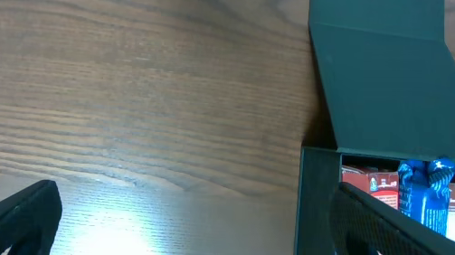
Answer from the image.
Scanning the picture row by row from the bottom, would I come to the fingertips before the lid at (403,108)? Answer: Yes.
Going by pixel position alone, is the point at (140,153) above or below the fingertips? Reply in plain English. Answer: In the 2D image, the point at (140,153) is above the fingertips.
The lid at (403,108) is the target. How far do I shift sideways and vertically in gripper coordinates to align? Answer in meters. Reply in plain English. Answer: In the gripper's frame, pointing the fingers straight at the lid at (403,108) calls for a shift of 0.245 m to the right and 0.093 m down.
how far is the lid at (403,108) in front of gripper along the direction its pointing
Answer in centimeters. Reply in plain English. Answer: The forward distance from the fingertips along the gripper's pointing direction to the lid at (403,108) is 22.4 cm.
